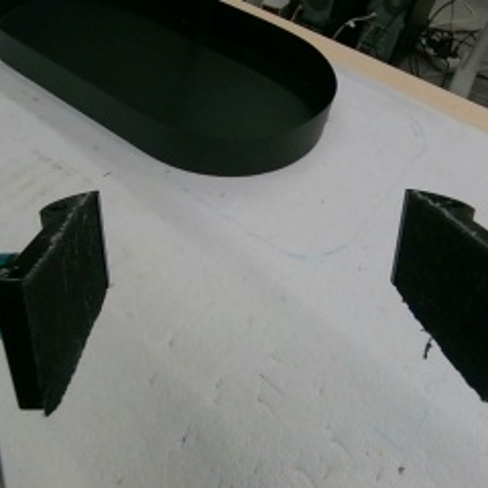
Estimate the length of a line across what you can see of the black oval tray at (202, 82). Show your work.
Real size ≈ 20.4 cm
Opposite edges: (43, 87), (334, 87)
Apparent size = 334 - 43 = 291 px
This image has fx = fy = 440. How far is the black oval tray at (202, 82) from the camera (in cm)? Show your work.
Distance = focal length · real size / apparent size = 440 · 20.4 / 291 = 30.8 cm
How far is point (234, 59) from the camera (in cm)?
35.9
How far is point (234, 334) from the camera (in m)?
0.206
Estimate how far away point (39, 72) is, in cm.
30.4
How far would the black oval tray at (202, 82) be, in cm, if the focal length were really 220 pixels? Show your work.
Distance = focal length · real size / apparent size = 220 · 20.4 / 291 = 15.4 cm
